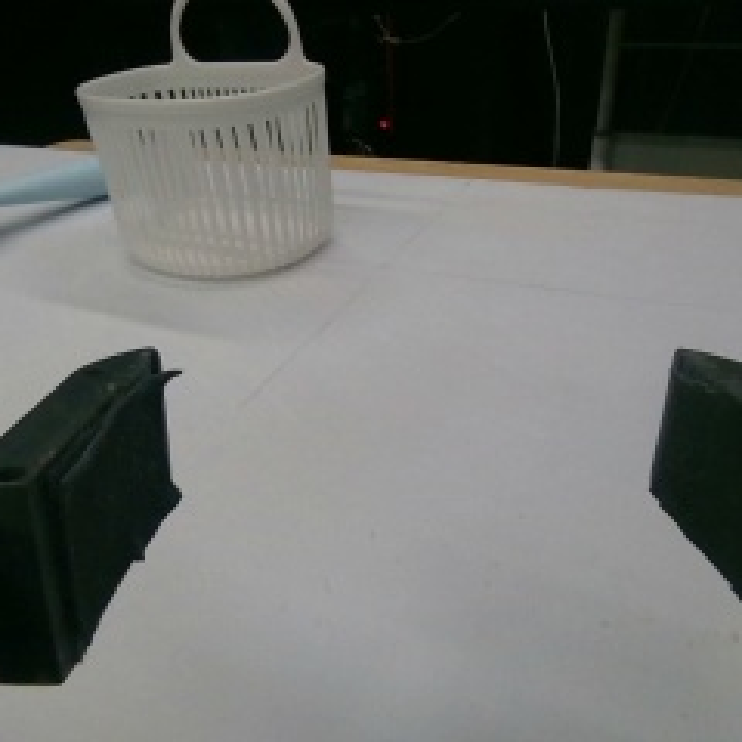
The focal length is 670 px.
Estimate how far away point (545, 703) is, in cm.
15.6
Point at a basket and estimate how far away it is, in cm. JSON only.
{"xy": [205, 128], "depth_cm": 30.9}
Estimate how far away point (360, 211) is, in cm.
43.4
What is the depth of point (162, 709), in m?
0.161
